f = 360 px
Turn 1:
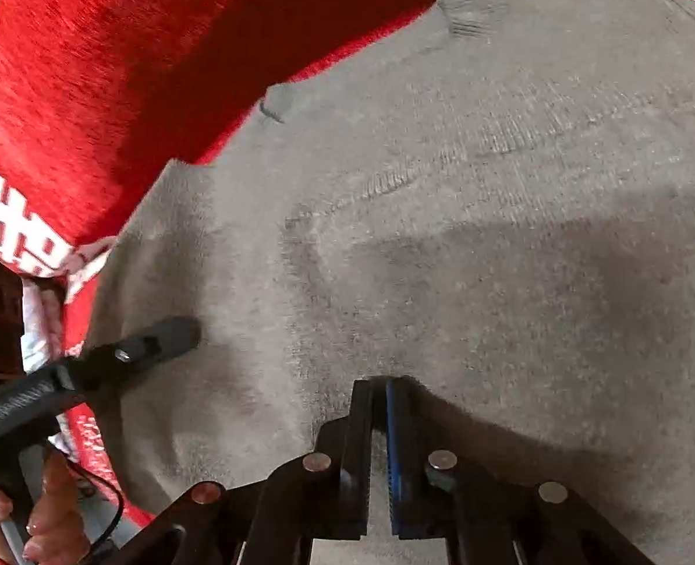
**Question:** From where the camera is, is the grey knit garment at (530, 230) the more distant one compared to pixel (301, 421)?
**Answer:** no

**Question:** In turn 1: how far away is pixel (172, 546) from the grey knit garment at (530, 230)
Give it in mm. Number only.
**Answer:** 138

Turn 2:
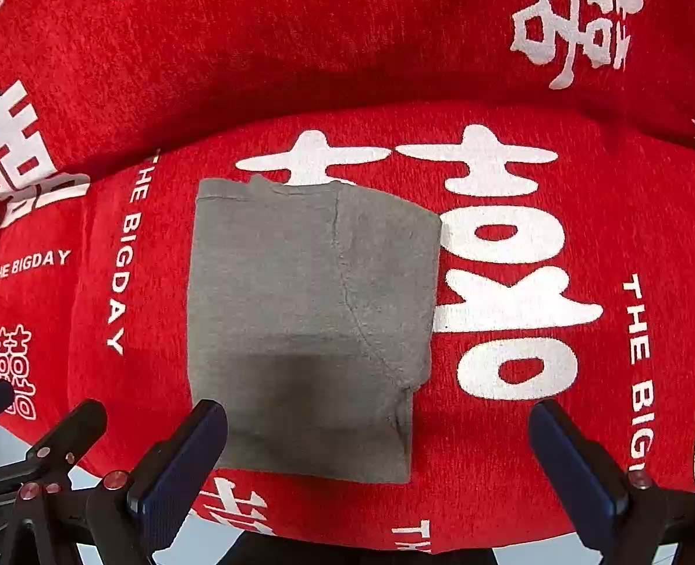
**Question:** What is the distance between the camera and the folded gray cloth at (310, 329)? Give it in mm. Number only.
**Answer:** 316

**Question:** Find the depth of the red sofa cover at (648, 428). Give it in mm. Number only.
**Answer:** 269

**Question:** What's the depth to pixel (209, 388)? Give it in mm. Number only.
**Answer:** 322

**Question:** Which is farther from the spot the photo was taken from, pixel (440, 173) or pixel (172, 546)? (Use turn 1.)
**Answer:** pixel (440, 173)

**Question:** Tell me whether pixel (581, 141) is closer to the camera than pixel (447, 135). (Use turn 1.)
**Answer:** yes

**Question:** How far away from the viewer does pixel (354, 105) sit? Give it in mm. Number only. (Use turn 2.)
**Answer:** 415

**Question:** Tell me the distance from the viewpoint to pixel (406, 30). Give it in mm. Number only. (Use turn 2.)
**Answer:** 288

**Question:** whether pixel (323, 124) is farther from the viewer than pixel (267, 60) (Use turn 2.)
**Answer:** yes

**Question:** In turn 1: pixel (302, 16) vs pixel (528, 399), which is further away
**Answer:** pixel (302, 16)

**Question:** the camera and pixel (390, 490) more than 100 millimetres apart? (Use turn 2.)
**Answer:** yes

